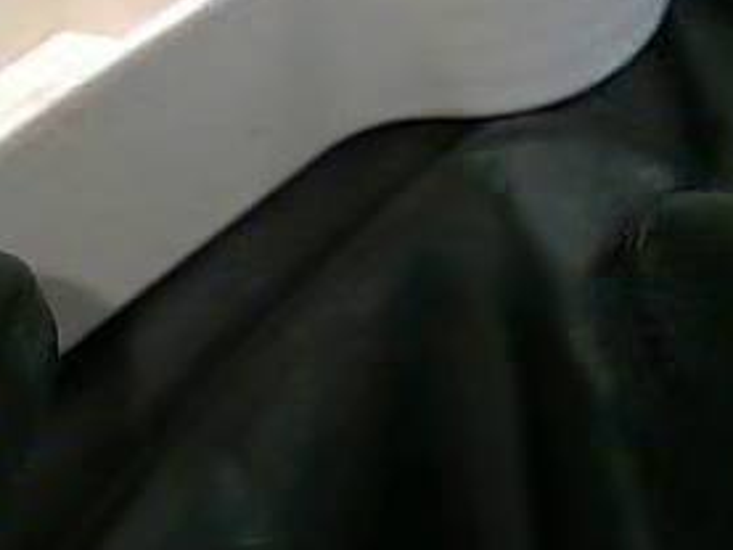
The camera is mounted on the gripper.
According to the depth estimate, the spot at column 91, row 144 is 4.1 inches from the camera.
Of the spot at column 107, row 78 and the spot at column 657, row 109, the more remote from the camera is the spot at column 657, row 109.
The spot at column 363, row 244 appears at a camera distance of 5.0 inches.
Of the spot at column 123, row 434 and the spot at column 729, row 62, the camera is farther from the spot at column 729, row 62.
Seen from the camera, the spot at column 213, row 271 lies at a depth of 5.1 inches.
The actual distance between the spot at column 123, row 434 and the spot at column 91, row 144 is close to 1.3 inches.
